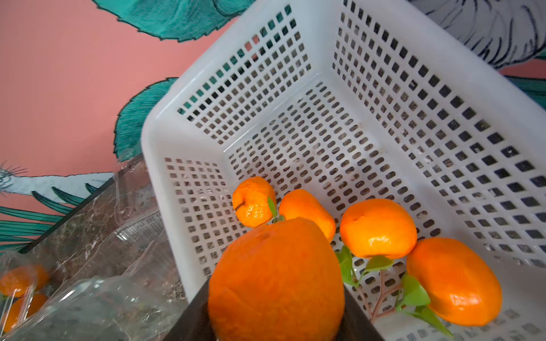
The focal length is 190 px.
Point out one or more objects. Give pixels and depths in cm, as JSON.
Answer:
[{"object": "round bright-orange mandarin", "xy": [276, 280], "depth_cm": 6.3}, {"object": "white perforated plastic basket", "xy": [165, 138], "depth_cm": 22.9}]

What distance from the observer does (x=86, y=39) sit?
21.9 cm

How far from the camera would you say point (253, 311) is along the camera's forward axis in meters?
0.06

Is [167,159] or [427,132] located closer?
[427,132]

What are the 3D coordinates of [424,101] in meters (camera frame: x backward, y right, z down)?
(-0.154, 0.124, -0.056)

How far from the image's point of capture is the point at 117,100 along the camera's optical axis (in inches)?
11.43

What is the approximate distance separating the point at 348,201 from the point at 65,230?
59.8cm

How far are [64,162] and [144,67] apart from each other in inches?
9.20

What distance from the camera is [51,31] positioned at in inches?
7.99

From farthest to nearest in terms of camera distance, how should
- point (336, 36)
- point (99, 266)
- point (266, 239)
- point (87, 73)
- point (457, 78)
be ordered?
point (99, 266) > point (87, 73) > point (336, 36) > point (457, 78) > point (266, 239)

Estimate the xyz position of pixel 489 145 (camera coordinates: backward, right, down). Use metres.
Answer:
(-0.129, 0.149, -0.019)

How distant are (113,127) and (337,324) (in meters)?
0.41

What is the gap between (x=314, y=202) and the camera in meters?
0.19

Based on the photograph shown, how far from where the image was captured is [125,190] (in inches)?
14.88

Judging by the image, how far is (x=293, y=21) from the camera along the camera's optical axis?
0.652 ft

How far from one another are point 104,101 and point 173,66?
0.11 meters

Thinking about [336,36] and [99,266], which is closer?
[336,36]

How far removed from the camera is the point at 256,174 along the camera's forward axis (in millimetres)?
267
